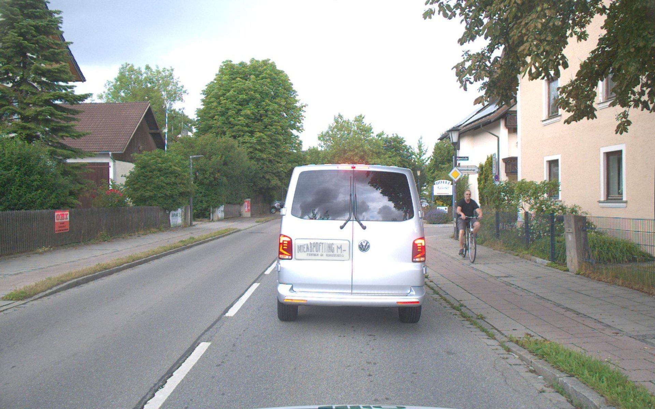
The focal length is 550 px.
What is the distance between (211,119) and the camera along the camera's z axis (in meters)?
50.9

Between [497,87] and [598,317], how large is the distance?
320 centimetres

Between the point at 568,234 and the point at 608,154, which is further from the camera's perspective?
the point at 608,154

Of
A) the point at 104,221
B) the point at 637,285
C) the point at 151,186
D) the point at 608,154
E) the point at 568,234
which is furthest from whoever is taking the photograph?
the point at 151,186

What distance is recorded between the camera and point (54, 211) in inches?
607

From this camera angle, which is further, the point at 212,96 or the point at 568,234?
the point at 212,96

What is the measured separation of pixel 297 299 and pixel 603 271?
6825 millimetres

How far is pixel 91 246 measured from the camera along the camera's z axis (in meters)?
16.8

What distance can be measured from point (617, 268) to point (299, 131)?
4663 cm

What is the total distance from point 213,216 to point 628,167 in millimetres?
28501

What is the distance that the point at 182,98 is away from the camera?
50509mm

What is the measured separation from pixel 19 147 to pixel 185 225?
48.0ft

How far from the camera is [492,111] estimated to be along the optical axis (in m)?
39.0

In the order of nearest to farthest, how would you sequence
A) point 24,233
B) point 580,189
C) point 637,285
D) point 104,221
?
point 637,285 → point 24,233 → point 580,189 → point 104,221

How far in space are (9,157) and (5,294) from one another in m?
7.54

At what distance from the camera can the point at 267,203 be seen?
59.0 meters

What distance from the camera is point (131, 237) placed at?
21.1 meters

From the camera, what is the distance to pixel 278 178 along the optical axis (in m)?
51.4

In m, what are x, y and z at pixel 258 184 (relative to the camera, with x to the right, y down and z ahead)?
(-6.81, -1.44, 50.45)

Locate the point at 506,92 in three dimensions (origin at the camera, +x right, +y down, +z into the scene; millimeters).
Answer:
(2496, -1496, 7939)

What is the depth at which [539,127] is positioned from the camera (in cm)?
2062

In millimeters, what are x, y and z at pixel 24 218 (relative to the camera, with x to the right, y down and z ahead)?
(-7782, 424, 13888)

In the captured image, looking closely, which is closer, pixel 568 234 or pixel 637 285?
pixel 637 285
